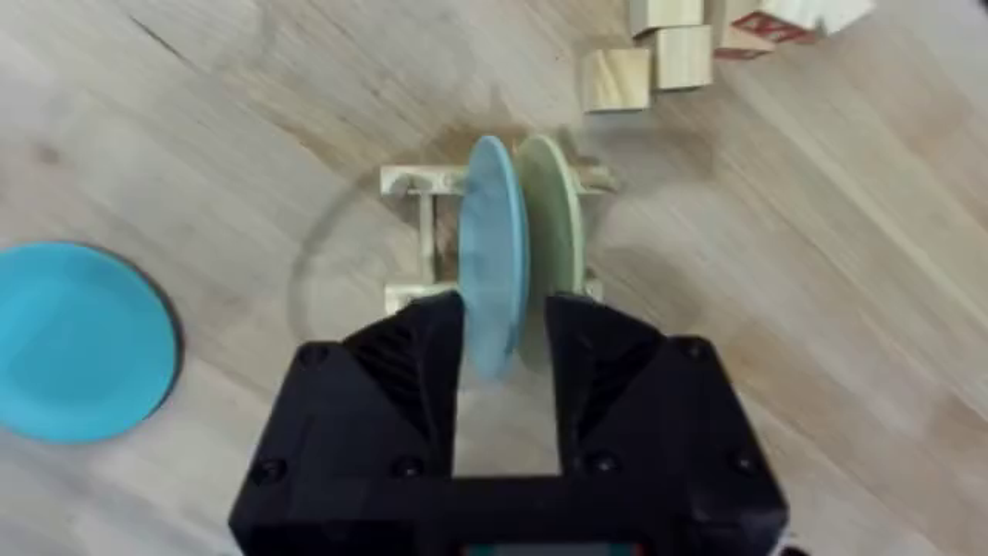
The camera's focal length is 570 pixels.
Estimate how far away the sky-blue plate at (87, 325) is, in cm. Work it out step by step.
Real size ~ 11.1 cm
Edges: (89, 247), (89, 440)
Size in pixels = 440 - 247 = 193 px
Depth = focal length * real size / size in pixels = 570 * 11.1 / 193 = 32.8 cm
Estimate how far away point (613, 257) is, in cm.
34.4
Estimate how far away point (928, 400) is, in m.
0.394
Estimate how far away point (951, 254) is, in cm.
37.2
